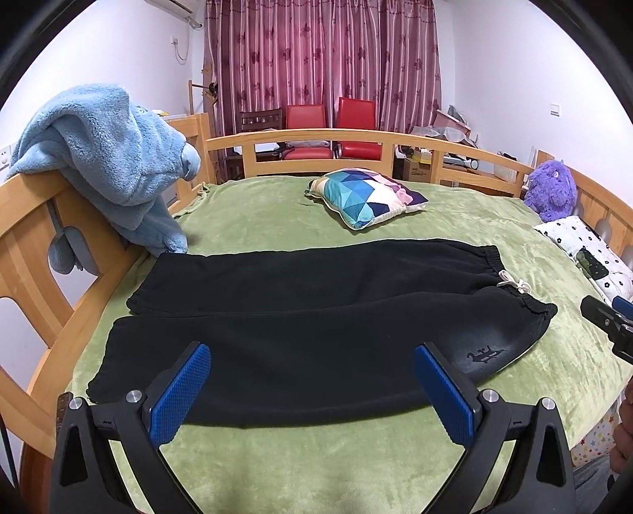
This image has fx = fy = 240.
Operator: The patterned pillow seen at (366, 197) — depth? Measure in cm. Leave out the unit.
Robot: 70.3
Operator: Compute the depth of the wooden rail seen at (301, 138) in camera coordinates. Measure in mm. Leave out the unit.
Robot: 973
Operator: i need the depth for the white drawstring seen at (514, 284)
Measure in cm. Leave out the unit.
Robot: 45.2
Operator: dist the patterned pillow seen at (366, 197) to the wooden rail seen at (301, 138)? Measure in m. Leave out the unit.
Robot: 0.508
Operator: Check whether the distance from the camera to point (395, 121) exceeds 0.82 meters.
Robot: Yes
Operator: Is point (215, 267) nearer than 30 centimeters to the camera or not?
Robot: No
